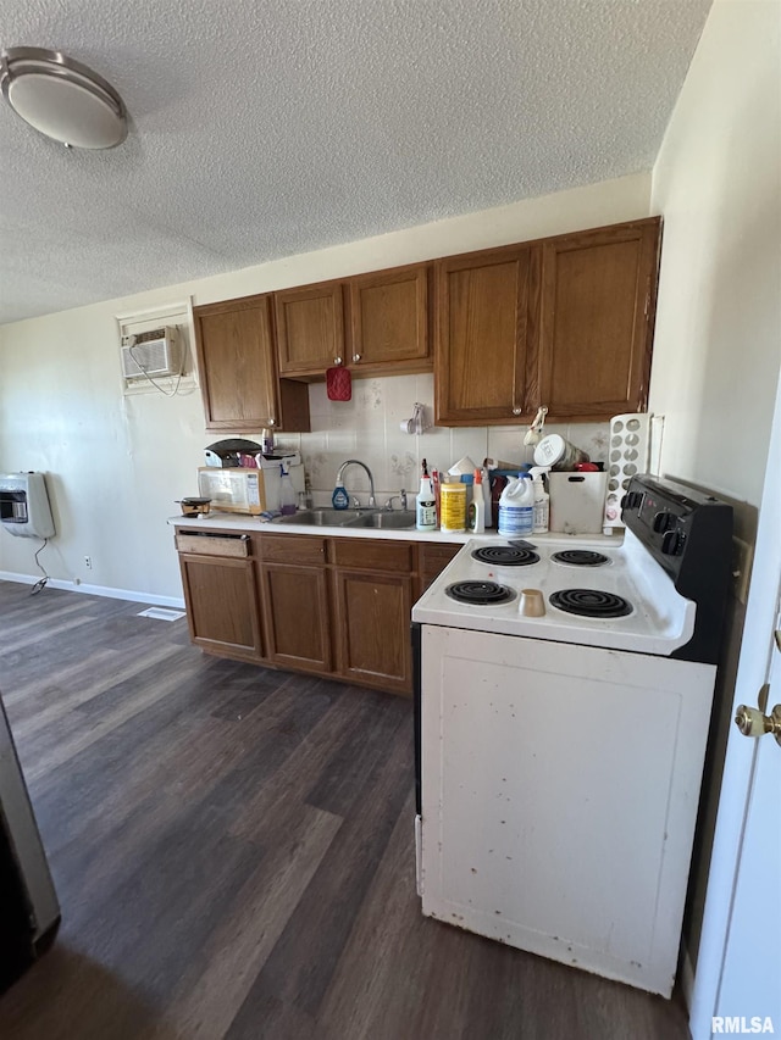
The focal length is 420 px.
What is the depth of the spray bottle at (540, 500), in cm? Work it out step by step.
Endpoints: (537, 466), (542, 534)
True size ≈ 29.4 cm
Size in pixels = √((542 − 537)² + (534 − 466)²) = 68 px
Depth = focal length × true size / size in pixels = 420 × 29.4 / 68 = 181.6 cm
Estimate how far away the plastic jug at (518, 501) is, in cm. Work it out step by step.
Endpoints: (520, 472), (518, 538)
True size ≈ 27.3 cm
Size in pixels = √((520 − 518)² + (538 − 472)²) = 66 px
Depth = focal length × true size / size in pixels = 420 × 27.3 / 66 = 173.7 cm
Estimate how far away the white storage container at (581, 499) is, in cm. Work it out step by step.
Endpoints: (577, 471), (577, 535)
True size ≈ 27.2 cm
Size in pixels = 535 − 471 = 64 px
Depth = focal length × true size / size in pixels = 420 × 27.2 / 64 = 178.5 cm
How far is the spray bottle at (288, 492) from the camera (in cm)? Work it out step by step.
Endpoints: (287, 464), (288, 515)
True size ≈ 32.2 cm
Size in pixels = √((288 − 287)² + (515 − 464)²) = 51 px
Depth = focal length × true size / size in pixels = 420 × 32.2 / 51 = 265.2 cm
